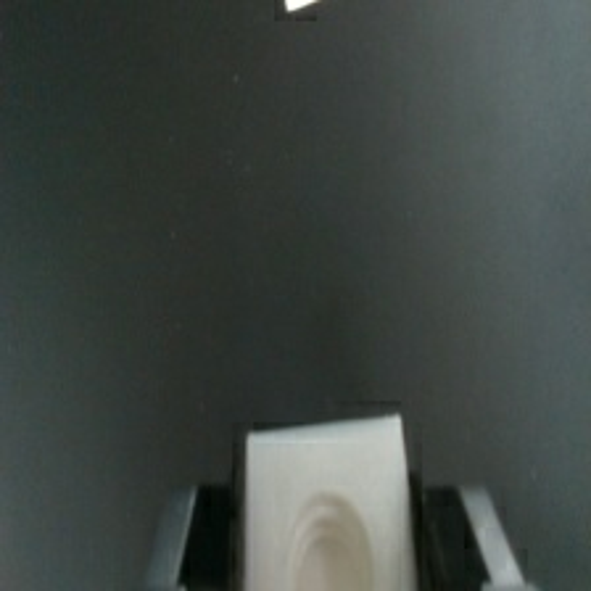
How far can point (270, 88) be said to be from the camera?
0.411ft

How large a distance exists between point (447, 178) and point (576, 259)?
41 mm

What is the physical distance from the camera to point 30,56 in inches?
4.95

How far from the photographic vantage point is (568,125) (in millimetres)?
125

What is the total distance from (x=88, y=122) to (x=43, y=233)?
0.076 ft

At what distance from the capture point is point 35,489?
0.126m

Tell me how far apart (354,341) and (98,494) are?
81mm

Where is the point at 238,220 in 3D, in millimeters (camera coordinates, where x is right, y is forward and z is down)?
(-18, 125, -12)

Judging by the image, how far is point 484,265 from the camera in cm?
12.5

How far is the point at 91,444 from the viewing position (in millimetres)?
126

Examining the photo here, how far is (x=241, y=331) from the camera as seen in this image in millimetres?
125

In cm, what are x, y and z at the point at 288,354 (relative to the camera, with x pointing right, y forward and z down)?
(-0.3, 12.5, 1.1)

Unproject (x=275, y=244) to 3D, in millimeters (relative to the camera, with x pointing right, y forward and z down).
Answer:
(-7, 125, -8)

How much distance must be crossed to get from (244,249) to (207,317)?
1.6cm

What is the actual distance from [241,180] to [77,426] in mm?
64

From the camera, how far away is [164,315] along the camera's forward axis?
0.412ft

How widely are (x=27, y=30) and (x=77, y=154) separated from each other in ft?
0.086

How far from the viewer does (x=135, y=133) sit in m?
0.125
